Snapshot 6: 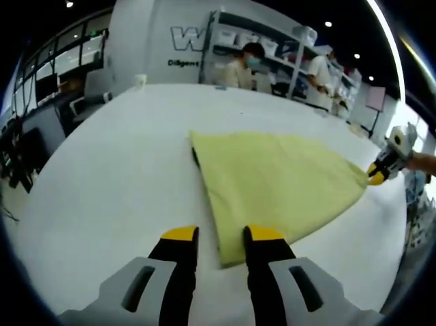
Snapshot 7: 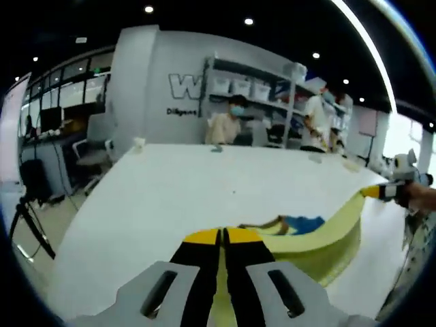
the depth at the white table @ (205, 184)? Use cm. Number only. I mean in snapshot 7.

50.0

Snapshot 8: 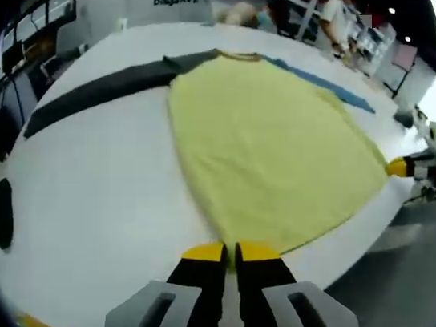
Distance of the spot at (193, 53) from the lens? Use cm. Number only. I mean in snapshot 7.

206.3

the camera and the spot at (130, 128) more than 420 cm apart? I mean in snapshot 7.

no

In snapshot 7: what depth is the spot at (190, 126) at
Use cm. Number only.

257.3

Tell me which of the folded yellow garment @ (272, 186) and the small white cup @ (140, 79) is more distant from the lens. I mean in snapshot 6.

small white cup

